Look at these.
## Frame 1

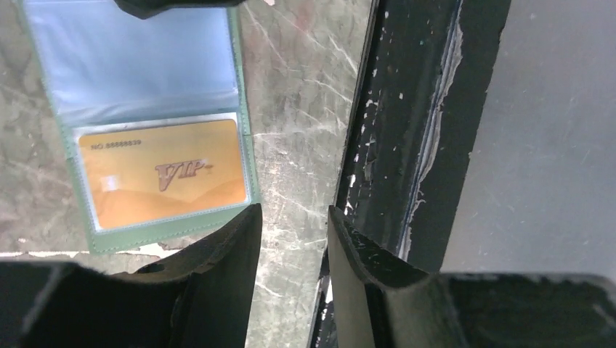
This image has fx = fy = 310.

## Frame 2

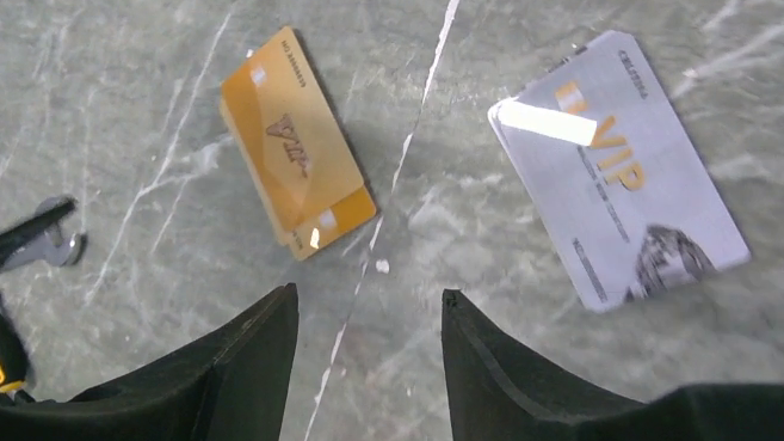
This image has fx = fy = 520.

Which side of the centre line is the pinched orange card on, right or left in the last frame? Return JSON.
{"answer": "left"}
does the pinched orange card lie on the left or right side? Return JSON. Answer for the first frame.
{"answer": "left"}
